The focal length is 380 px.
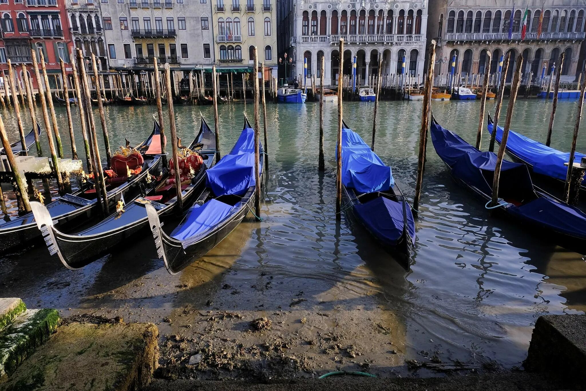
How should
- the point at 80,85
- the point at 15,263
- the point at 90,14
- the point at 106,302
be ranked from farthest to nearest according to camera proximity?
the point at 90,14 > the point at 80,85 > the point at 15,263 > the point at 106,302

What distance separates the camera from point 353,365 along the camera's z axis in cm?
321

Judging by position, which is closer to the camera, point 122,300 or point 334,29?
point 122,300

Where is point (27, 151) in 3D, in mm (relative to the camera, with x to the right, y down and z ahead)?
(-6575, -1096, 9422)

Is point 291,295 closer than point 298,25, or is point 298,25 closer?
point 291,295

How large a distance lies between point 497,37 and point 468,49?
215 centimetres

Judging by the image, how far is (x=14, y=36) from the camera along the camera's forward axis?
26344 millimetres

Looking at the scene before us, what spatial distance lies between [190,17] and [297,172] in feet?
76.4

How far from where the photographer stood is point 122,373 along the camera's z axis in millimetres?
2086

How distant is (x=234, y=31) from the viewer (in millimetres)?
28125

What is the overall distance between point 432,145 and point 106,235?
9.66 metres

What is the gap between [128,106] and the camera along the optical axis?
81.4 feet

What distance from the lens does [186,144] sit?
13.0m

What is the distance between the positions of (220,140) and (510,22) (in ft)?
87.7

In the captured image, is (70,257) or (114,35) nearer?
(70,257)

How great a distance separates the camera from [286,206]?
7.02 metres

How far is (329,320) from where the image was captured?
383cm

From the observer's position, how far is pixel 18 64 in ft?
87.8

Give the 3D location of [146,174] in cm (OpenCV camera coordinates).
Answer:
(-298, -43, 778)

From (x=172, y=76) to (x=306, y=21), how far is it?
10721 millimetres

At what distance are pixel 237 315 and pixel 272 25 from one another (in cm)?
2789

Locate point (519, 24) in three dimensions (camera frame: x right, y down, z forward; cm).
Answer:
(1773, -1338, 2984)

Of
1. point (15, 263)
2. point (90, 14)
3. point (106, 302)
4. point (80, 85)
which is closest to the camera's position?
point (106, 302)
